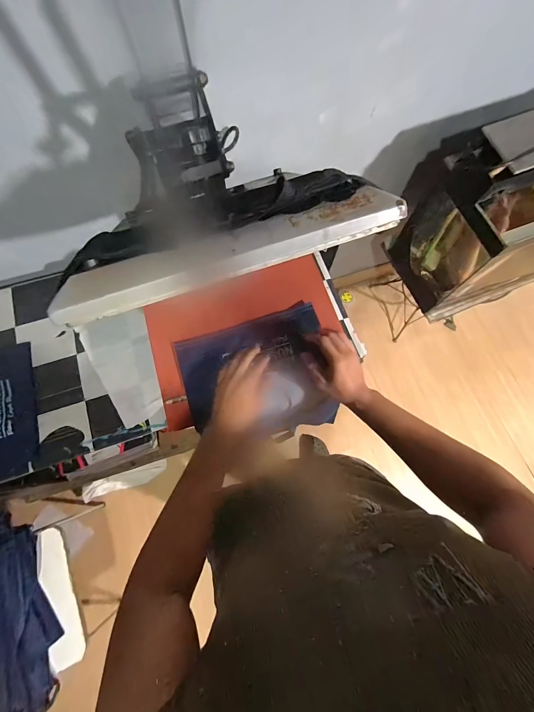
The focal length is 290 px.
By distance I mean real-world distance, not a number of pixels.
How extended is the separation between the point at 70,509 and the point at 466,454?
179.3cm

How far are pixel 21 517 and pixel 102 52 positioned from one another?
6.098 feet

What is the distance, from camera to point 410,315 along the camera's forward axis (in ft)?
5.606

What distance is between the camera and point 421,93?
31.06 inches

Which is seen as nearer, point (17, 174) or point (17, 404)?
point (17, 404)

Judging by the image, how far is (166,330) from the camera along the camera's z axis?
0.600 meters

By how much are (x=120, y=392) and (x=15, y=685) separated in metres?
0.856

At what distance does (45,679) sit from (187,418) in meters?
0.979

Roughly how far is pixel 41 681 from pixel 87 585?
52.6cm

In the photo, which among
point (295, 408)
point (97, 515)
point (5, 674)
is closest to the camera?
point (295, 408)

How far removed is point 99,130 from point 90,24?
0.508ft

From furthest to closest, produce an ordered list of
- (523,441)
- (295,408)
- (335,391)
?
(523,441) → (295,408) → (335,391)

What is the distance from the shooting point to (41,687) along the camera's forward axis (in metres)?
0.819

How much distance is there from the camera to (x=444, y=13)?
64.6cm

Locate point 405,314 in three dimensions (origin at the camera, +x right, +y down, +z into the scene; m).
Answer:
(0.830, -0.247, 1.730)

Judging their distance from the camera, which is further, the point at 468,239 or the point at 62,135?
the point at 468,239

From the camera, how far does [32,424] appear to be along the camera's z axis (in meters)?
0.707

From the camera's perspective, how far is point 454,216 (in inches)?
35.43

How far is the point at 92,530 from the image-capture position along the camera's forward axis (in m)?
1.360

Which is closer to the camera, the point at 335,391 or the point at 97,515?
the point at 335,391

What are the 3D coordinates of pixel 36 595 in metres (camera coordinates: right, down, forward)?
(-0.698, 0.727, 0.879)

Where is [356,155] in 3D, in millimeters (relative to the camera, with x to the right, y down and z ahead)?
(256, -572, 827)

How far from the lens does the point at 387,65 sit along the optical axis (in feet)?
2.259
